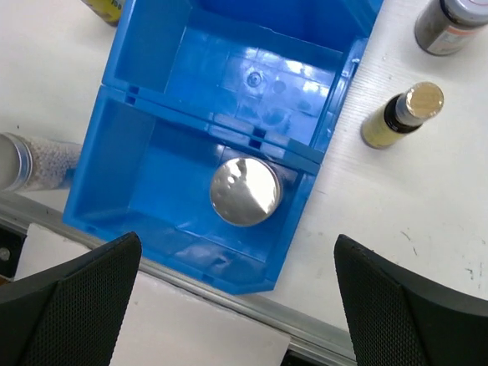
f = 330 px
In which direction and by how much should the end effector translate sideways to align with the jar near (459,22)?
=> 202 millimetres right.
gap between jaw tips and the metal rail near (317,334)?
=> ~332 millimetres.
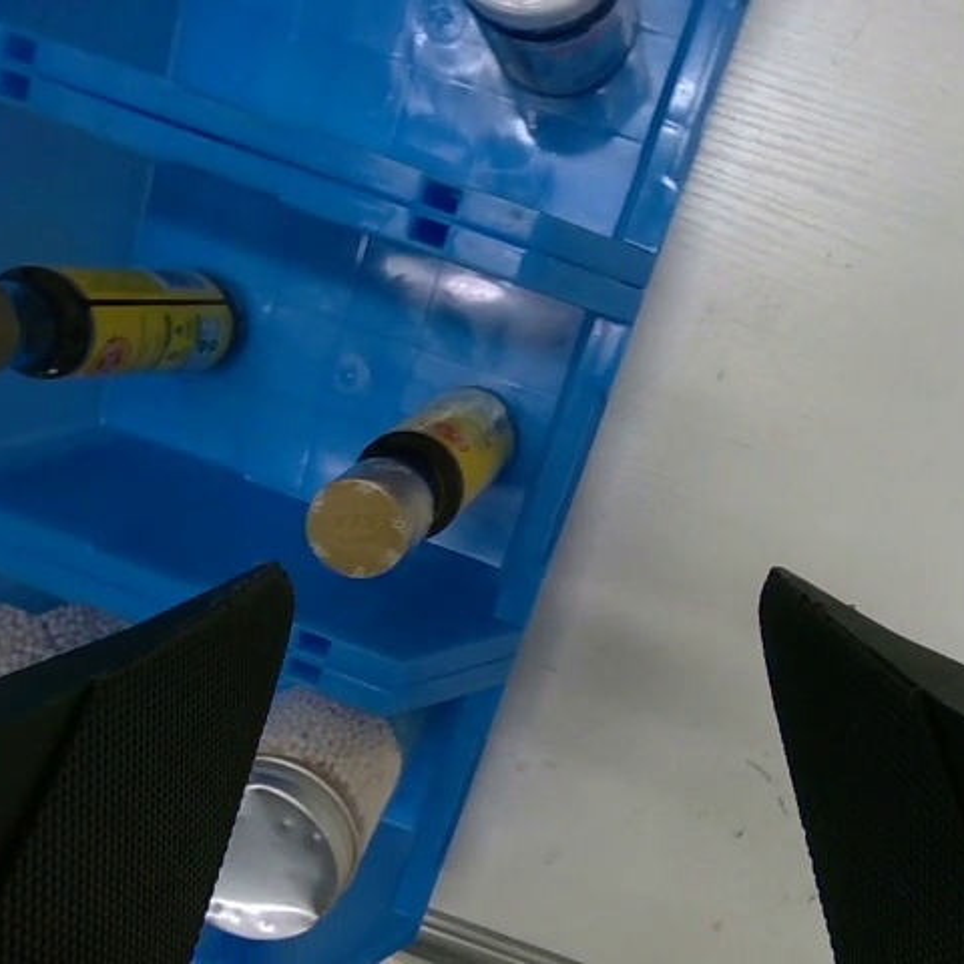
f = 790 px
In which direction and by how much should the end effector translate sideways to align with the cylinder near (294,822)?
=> 72 millimetres left.
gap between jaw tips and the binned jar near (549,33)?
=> ~186 millimetres.
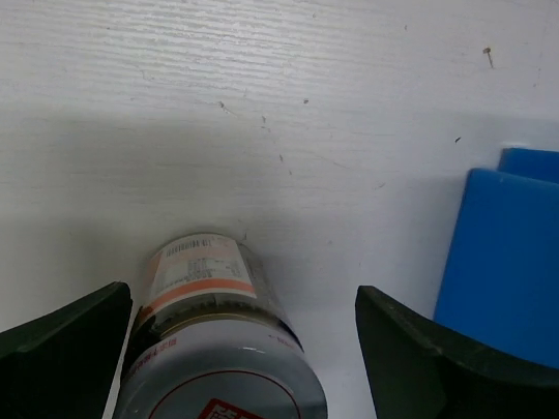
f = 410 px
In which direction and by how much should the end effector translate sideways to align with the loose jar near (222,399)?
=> 3 millimetres left.
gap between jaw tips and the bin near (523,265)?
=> ~119 millimetres.
